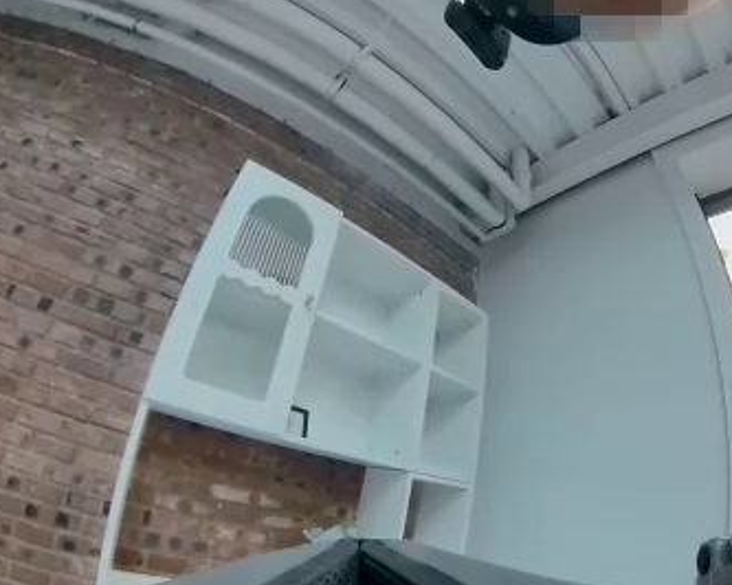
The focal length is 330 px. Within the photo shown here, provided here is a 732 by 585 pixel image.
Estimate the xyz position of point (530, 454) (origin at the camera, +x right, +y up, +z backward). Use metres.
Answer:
(0.702, -0.645, -1.192)

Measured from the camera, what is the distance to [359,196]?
5.199 ft

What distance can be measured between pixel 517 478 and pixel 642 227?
122.7 cm

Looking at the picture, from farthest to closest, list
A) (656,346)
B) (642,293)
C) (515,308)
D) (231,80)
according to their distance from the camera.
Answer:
(515,308)
(231,80)
(642,293)
(656,346)

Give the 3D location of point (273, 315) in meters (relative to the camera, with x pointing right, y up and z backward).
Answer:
(-0.217, -0.050, -0.767)

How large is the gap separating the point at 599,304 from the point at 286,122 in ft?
5.200

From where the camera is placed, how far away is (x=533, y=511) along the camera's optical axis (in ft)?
3.431

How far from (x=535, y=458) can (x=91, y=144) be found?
2.034 metres

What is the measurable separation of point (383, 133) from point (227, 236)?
36.77 inches

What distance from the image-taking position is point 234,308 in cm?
72.3

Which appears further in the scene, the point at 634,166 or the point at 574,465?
the point at 634,166

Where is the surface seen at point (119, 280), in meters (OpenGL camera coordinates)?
(-0.715, 0.066, -0.854)

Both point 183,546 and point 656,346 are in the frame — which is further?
point 656,346

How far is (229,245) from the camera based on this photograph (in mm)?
750

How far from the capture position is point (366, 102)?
1330 millimetres

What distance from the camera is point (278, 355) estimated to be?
714 mm

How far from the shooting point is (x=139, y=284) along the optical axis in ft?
2.896

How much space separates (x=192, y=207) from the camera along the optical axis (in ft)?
3.530

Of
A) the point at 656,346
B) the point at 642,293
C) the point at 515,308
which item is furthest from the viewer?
the point at 515,308

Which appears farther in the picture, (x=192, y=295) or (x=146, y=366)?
(x=146, y=366)

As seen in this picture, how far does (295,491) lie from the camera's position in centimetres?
89.9

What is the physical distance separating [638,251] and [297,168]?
1.486m

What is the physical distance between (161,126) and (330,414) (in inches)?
48.21
